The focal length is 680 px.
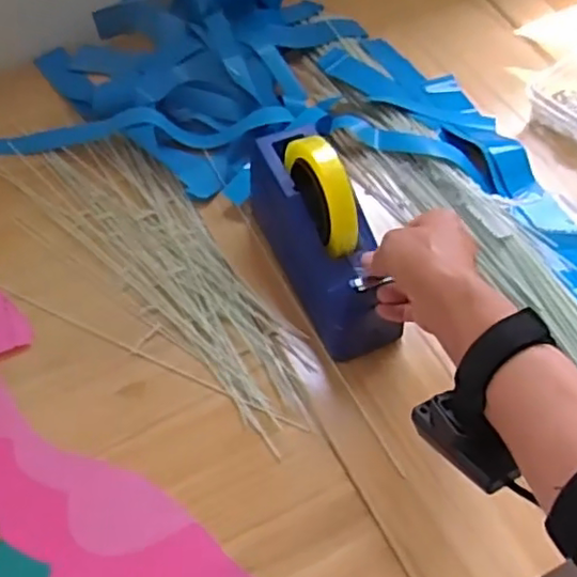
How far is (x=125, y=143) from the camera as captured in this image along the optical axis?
755 mm

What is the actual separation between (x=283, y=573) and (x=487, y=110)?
1.880 feet

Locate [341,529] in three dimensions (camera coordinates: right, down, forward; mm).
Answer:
(41, 188, 519)

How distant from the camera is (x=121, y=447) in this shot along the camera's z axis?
56.0 centimetres

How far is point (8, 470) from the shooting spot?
547 millimetres

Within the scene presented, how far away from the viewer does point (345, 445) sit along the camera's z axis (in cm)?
55.9

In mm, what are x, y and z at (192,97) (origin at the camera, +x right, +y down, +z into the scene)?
(-110, -217, 793)

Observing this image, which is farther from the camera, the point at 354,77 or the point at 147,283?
the point at 354,77

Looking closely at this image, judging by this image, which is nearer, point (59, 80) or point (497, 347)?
point (497, 347)

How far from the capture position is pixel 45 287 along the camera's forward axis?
65.5 cm

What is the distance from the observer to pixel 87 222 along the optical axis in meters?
0.695

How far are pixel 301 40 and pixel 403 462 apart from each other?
1.778 feet

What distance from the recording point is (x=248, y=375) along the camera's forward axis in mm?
595

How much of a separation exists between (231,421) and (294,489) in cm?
7.9

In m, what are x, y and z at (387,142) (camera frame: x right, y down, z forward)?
(0.106, -0.156, 0.746)

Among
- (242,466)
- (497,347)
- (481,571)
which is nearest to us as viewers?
(497,347)

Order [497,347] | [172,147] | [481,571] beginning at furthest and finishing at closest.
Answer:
[172,147], [481,571], [497,347]

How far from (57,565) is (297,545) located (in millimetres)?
183

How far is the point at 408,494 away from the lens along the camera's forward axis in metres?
0.531

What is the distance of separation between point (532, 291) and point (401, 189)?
17.4cm

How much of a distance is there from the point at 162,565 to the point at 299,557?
104 mm

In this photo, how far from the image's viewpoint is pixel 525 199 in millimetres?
688

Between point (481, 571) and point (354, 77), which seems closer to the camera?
point (481, 571)
